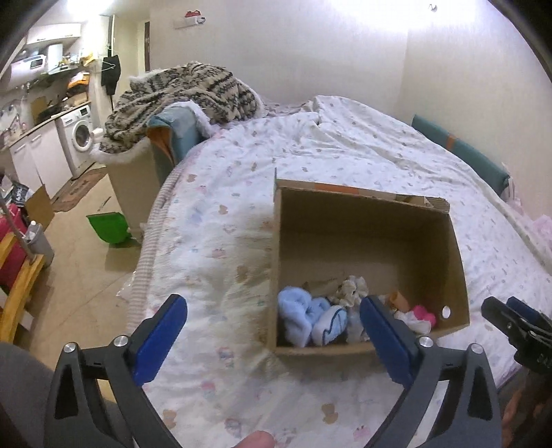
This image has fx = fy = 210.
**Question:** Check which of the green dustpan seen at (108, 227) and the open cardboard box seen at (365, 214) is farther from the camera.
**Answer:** the green dustpan

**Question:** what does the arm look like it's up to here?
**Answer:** sorting small items in a box

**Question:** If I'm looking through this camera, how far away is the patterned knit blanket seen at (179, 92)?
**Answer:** around 53.5 cm

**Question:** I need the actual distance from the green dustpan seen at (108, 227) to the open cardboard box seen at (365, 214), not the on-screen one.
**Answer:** around 113.6 cm

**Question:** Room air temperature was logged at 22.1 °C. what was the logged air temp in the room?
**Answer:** The room air was logged at 22.1 °C.

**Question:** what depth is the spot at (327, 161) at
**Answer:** around 70.4 cm

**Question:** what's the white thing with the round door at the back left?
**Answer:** a washing machine

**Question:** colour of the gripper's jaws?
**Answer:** blue

